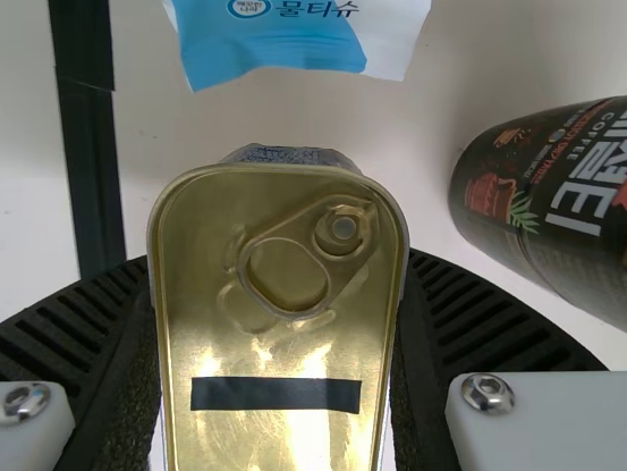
I'd like the distance from the camera to the spot at pixel column 164, row 237. In centimetres, please. No need to be exact. 9 centimeters
Is the camera closer to the spot at pixel column 41, row 24 than to the dark printed can at column 585, row 211? Reply YES or NO. NO
What is the depth value of the gold rectangular metal tin at column 280, row 450 (centimetres)? No need to be exact. 10 centimeters
Of the spot at pixel column 469, row 82 and the spot at pixel column 465, row 403, which sits deeper in the scene? The spot at pixel column 469, row 82
How far would I have to move to get from the gold rectangular metal tin at column 280, row 450 to the spot at pixel column 120, row 58 in a straight line (centimetres)? No need to be exact. 14 centimeters
What's the distance from my viewpoint to the spot at pixel column 371, row 322 (centimetres)? No need to be exact. 10 centimeters
Distance of the spot at pixel column 589, row 140 from camera < 6 centimeters? Reply YES or NO. NO
Distance between the spot at pixel column 465, row 403 and the dark printed can at column 585, row 211 please
In centimetres, please. No need to be exact. 8 centimeters
